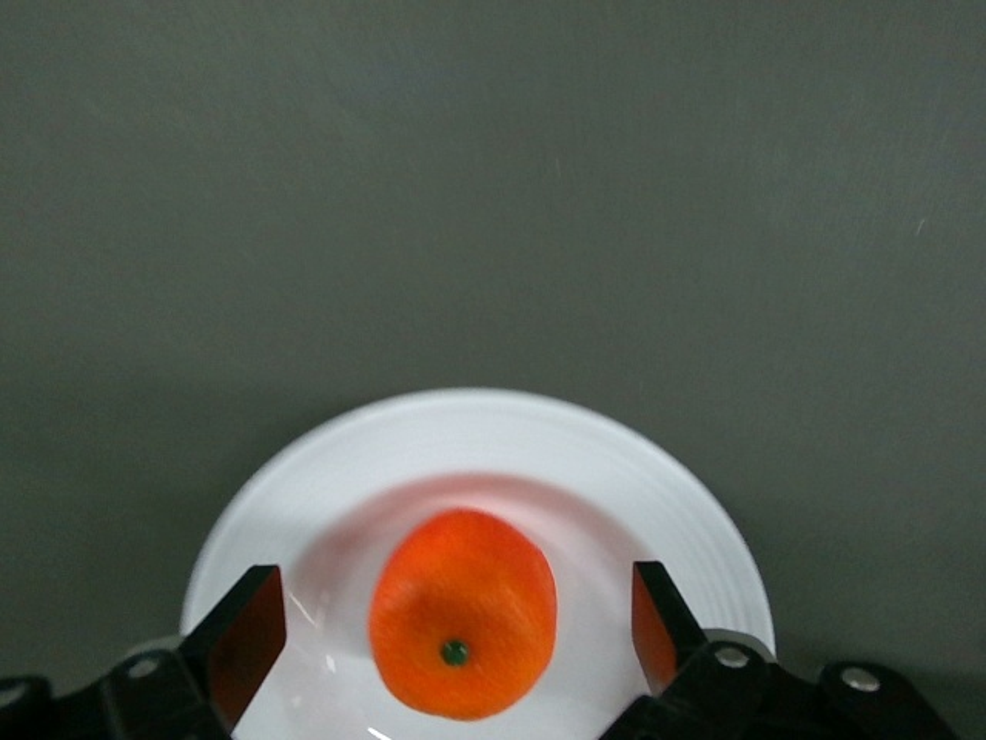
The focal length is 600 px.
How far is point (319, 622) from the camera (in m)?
0.240
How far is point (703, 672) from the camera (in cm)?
10.1
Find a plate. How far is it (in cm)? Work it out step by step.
Pixel: (590, 489)
Edges: (196, 564), (754, 564)
Span in pixels = 754 - 196 = 558 px
True span ≈ 21.4 cm
Depth = focal length × true span / span in pixels = 600 × 21.4 / 558 = 23.0 cm
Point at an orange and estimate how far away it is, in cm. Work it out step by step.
Pixel: (464, 608)
Edges: (377, 589), (554, 642)
Span in pixels = √((554 - 377)² + (642 - 589)²) = 185 px
True span ≈ 6.2 cm
Depth = focal length × true span / span in pixels = 600 × 6.2 / 185 = 20.1 cm
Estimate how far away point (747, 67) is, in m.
0.221
